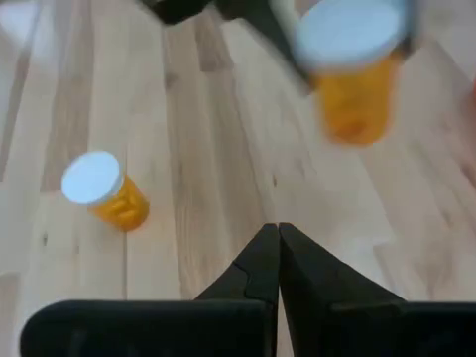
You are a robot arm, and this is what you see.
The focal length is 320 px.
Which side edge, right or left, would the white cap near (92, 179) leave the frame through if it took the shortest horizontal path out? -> left
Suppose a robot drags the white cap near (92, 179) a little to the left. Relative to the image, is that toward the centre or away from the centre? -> away from the centre
